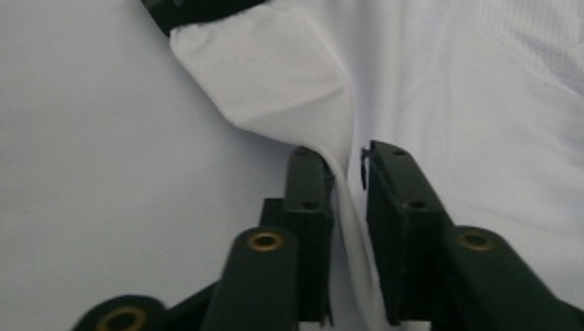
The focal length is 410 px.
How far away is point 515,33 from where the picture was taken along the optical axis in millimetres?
168

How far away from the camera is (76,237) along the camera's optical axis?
0.407 feet

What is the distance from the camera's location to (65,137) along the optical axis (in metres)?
0.140

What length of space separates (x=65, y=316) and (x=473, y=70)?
0.161m

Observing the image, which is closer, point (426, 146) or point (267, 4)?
point (426, 146)

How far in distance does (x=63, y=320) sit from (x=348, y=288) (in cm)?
7.8

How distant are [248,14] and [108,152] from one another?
0.258ft

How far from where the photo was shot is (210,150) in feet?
0.441

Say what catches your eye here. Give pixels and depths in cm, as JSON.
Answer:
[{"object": "white fabric", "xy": [301, 87], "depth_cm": 14.5}, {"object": "bench", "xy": [17, 144], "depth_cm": 13.8}]

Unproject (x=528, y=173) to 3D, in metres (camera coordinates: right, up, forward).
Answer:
(0.073, -0.002, 0.124)

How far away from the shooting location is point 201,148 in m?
0.139

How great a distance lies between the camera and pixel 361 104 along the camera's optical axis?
0.143 m

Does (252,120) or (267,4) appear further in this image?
(267,4)

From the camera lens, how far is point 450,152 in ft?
0.420

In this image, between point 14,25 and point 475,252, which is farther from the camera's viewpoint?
point 14,25

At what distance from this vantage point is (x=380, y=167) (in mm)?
95

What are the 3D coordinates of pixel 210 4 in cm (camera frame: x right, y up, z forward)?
(-3.3, 6.6, 16.7)

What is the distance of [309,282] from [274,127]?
56 millimetres
